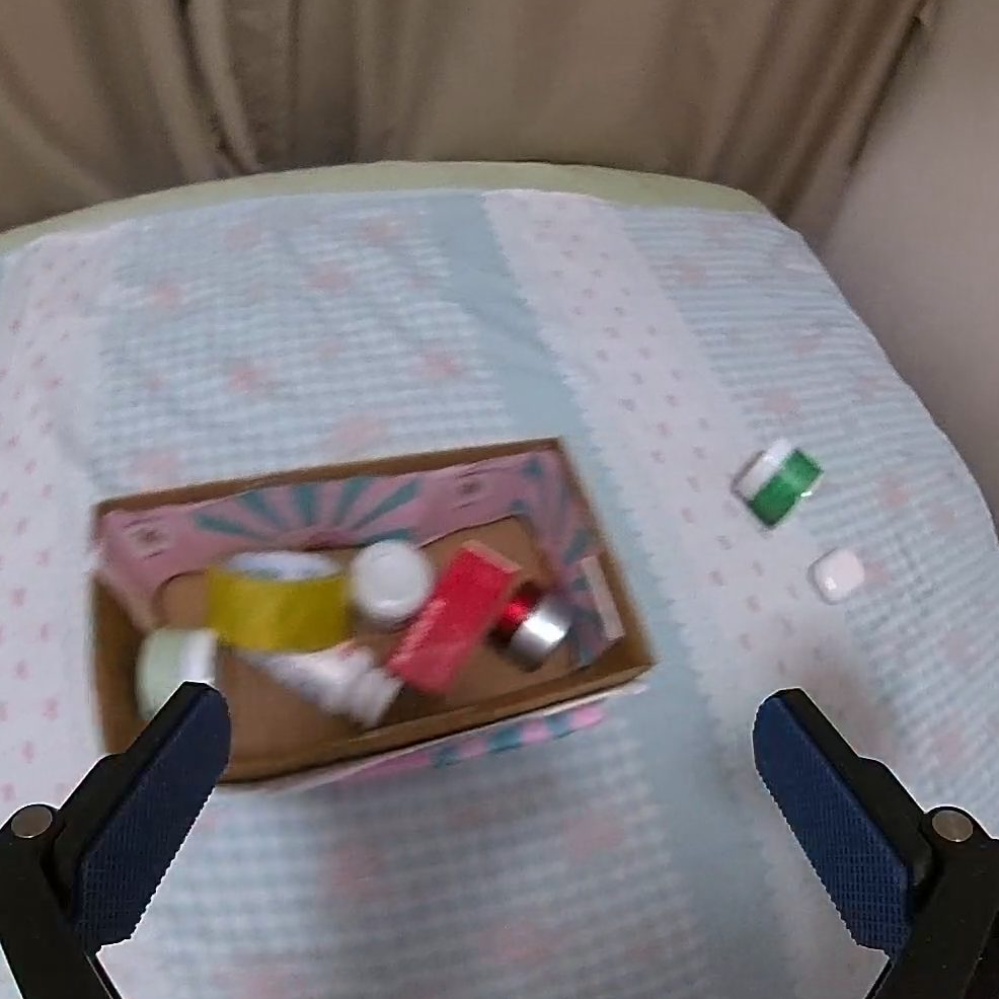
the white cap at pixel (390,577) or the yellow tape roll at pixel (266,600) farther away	The white cap.
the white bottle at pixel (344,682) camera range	359 mm.
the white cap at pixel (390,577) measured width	57 mm.
